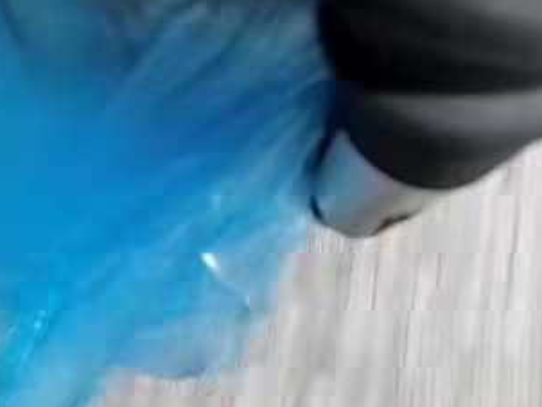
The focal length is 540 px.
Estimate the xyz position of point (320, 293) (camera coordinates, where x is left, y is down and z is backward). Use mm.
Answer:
(-66, 119, -733)

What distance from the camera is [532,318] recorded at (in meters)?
0.99

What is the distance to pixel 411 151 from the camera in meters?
0.08

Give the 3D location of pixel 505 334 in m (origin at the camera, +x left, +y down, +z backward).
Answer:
(-0.388, 0.216, -0.940)

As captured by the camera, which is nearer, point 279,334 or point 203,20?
point 203,20

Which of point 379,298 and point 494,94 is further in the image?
point 379,298

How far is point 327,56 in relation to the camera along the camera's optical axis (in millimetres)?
83

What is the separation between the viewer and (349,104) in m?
0.08

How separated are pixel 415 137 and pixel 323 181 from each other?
0.03 m

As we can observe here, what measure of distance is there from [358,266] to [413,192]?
695 mm

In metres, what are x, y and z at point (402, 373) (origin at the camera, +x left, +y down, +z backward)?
(-0.189, 0.244, -0.807)

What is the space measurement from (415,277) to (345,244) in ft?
0.47

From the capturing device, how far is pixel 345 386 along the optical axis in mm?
745

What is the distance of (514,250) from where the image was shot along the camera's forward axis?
976 millimetres

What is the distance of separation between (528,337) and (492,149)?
101.3 cm

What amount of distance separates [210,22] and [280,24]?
0.036 feet

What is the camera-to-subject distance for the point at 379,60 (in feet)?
0.25

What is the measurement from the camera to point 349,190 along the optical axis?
97 millimetres

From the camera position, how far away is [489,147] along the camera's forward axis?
7.8 cm

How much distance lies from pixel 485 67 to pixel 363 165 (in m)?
0.03
